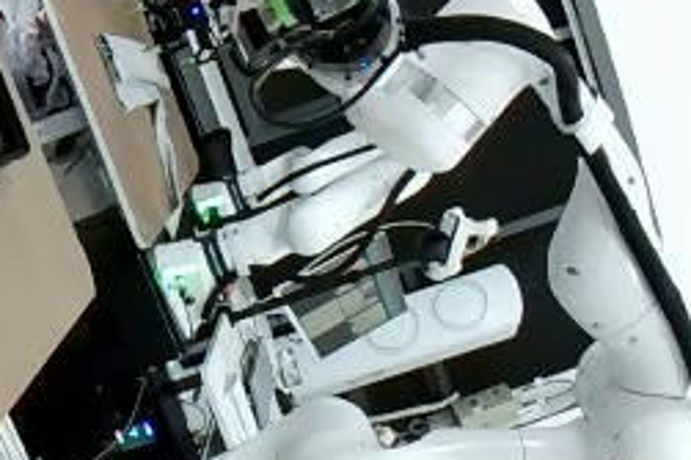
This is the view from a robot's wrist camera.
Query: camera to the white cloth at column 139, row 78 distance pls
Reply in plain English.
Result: The depth is 2559 mm.
